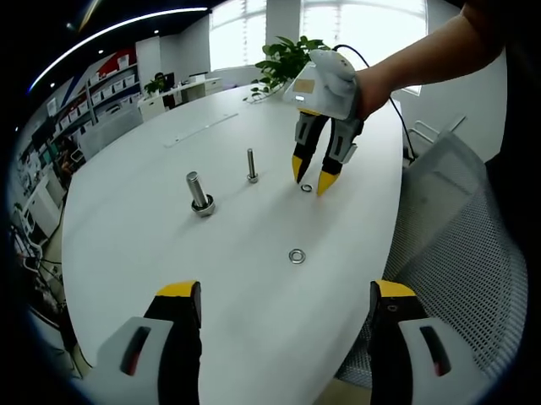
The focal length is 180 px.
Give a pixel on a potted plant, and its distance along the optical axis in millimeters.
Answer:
(287,59), 668 millimeters

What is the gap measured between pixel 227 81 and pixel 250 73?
0.64 metres

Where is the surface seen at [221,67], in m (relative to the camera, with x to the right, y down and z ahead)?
(-1.303, -3.156, 2.974)

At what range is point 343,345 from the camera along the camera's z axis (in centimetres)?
13.2

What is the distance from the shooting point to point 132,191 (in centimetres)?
29.8

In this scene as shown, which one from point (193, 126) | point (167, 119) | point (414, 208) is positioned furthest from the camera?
point (167, 119)

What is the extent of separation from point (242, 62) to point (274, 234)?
4024 millimetres

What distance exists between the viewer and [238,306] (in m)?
0.16

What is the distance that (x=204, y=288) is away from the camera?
0.17 meters

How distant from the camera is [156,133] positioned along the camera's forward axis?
0.54 metres

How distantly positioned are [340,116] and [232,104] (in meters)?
0.72

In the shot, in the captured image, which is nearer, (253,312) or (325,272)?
(253,312)

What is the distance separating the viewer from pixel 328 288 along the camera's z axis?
0.18 meters

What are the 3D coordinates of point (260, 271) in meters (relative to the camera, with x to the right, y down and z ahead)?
(-0.022, 0.074, 0.195)

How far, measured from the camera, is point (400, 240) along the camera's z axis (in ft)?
0.76

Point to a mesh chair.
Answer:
(456, 254)

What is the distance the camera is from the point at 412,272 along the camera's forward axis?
16.9 cm

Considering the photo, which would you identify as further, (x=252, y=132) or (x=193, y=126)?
(x=193, y=126)

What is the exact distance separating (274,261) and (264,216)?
0.07 metres
